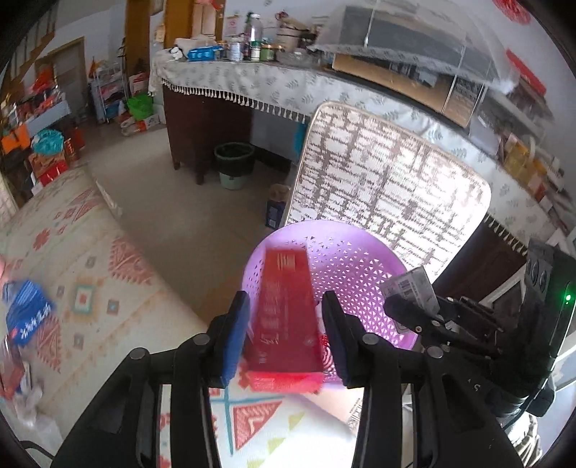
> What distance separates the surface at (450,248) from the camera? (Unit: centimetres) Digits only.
37.6
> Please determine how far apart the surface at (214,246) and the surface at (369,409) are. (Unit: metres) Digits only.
1.205
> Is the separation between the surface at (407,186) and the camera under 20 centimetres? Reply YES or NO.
NO
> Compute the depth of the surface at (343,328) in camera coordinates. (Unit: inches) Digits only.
3.3
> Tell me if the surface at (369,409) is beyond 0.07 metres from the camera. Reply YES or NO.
NO
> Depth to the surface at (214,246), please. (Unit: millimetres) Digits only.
1175
